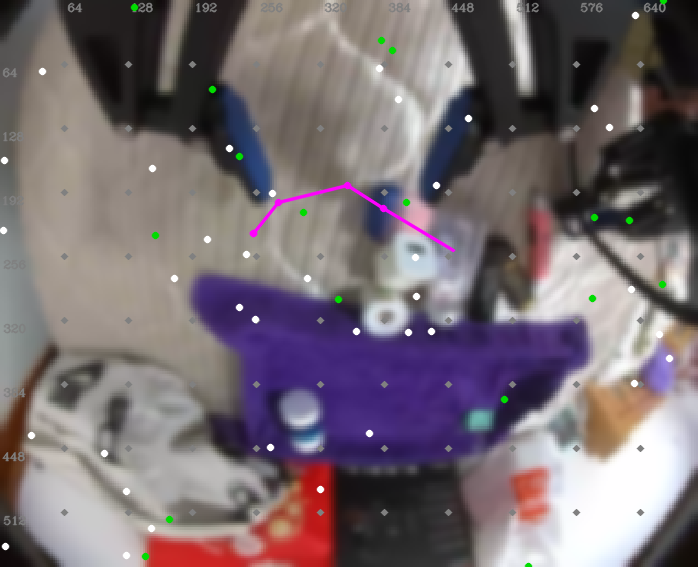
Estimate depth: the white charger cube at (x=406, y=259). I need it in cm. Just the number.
15.2
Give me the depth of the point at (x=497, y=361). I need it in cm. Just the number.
24.9
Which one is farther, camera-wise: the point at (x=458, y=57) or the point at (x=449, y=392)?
point at (x=449, y=392)
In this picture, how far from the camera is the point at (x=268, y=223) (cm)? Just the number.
16.7
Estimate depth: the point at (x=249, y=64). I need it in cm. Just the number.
11.3
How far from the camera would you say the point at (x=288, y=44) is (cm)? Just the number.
10.9
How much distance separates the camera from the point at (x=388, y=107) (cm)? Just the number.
13.3
